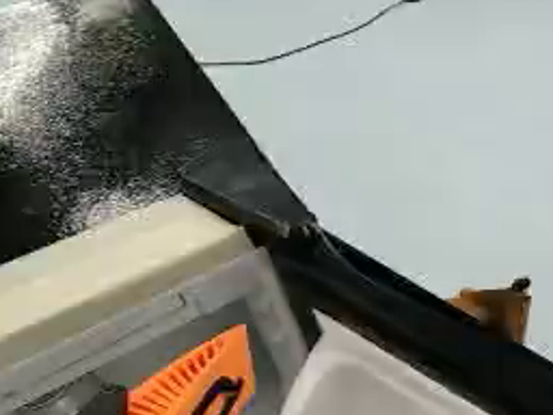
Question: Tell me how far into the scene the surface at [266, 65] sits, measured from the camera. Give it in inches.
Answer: 81.4 inches.

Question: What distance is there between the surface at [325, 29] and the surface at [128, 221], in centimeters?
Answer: 202.4 centimeters.

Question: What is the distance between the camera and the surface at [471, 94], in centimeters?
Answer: 172.0 centimeters.

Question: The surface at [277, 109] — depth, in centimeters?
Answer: 185.4 centimeters.

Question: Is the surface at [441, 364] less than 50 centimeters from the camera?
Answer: Yes.

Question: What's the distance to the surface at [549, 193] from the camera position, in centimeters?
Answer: 132.1 centimeters.

